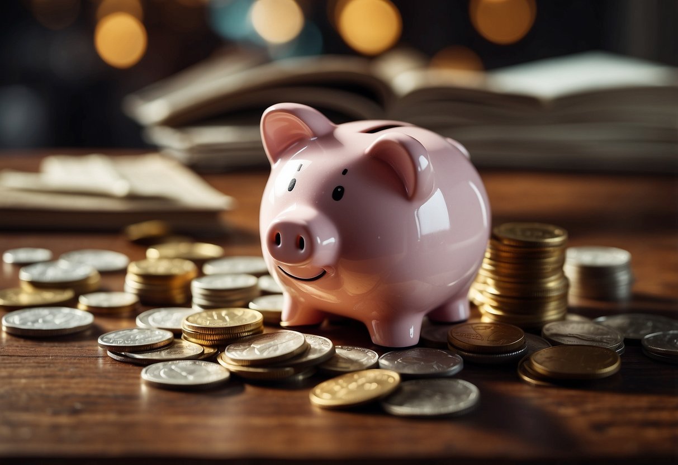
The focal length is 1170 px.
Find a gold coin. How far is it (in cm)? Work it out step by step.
Pixel: (575, 362)
Endpoints: (531, 362), (620, 363)
Span in the image = √((620 - 531)² + (363 - 362)²) = 89 px
Actual span ≈ 2.4 cm
Distance = focal length · actual span / span in the image = 1170 · 2.4 / 89 = 31.6 cm
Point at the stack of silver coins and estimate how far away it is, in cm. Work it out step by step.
Pixel: (598, 273)
Endpoints: (564, 264), (633, 280)
Span in the image = √((633 - 564)² + (280 - 264)²) = 71 px
Actual span ≈ 2.4 cm
Distance = focal length · actual span / span in the image = 1170 · 2.4 / 71 = 39.5 cm
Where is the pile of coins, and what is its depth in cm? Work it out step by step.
Pixel: (276, 355)
Endpoints: (217, 360), (333, 351)
Span in the image = √((333 - 217)² + (360 - 351)²) = 116 px
Actual span ≈ 3.2 cm
Distance = focal length · actual span / span in the image = 1170 · 3.2 / 116 = 32.3 cm
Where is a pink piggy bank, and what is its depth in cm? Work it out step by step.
Pixel: (369, 223)
Endpoints: (261, 129), (467, 304)
Span in the image = √((467 - 261)² + (304 - 129)²) = 270 px
Actual span ≈ 7.7 cm
Distance = focal length · actual span / span in the image = 1170 · 7.7 / 270 = 33.4 cm
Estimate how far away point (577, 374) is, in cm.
31.0
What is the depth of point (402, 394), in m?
0.300
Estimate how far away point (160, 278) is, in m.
0.394
